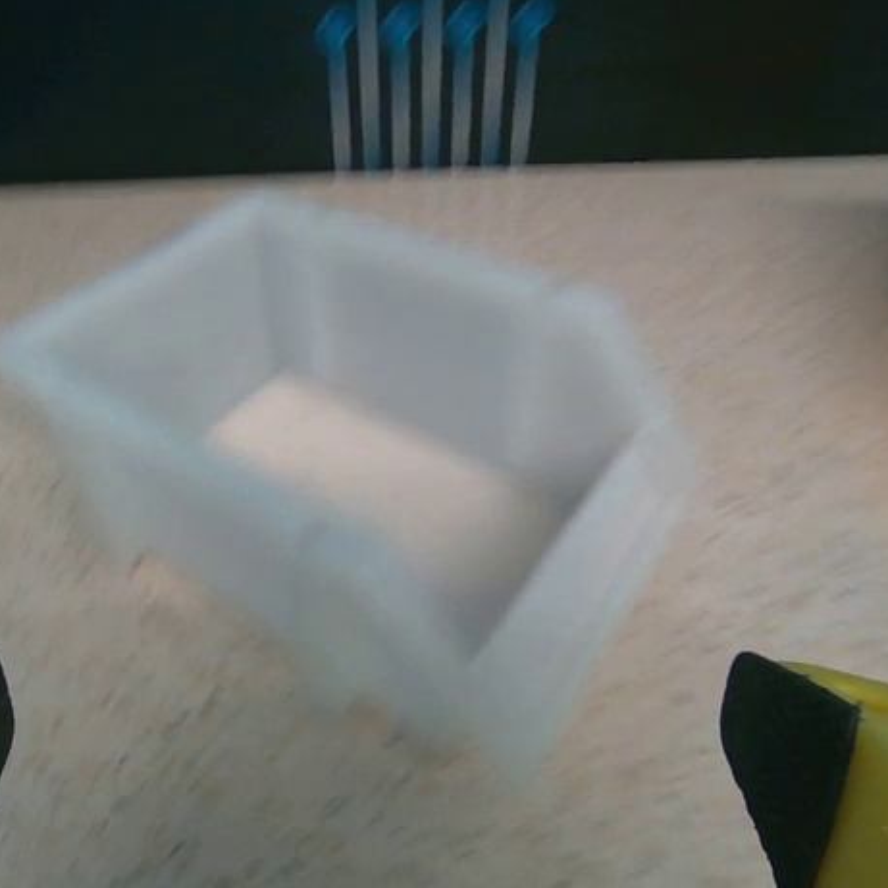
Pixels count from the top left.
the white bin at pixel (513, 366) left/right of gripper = right
